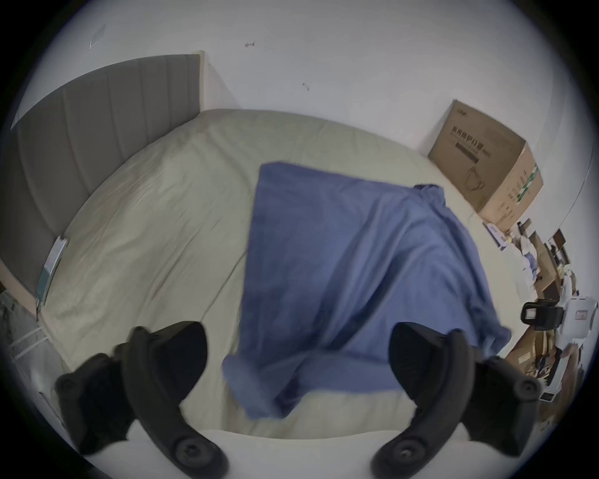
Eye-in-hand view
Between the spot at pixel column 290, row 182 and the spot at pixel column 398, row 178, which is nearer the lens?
the spot at pixel column 290, row 182
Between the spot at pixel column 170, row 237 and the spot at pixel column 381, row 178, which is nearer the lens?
the spot at pixel column 170, row 237
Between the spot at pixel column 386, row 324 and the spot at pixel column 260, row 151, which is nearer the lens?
the spot at pixel column 386, row 324
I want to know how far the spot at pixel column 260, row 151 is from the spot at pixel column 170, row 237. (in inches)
12.9 inches
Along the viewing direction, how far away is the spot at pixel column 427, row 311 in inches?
8.4 inches
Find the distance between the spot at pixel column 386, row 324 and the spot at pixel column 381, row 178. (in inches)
16.6 inches
